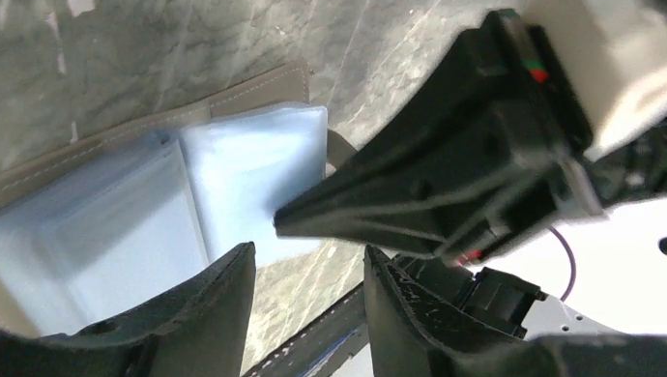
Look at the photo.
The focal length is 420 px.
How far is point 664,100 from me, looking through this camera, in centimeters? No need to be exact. 12
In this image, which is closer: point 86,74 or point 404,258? point 86,74
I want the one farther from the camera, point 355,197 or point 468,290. point 468,290
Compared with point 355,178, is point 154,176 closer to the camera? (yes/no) Yes
